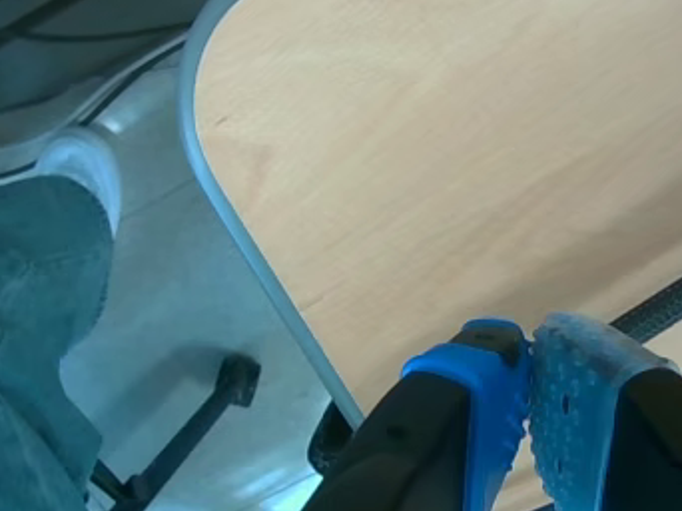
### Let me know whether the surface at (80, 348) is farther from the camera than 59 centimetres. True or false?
true

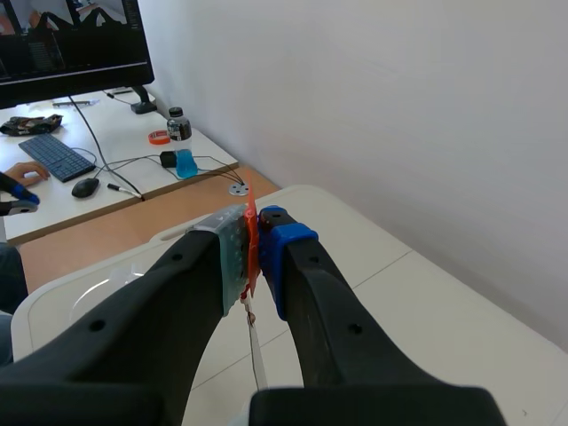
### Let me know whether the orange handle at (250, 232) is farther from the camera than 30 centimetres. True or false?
false

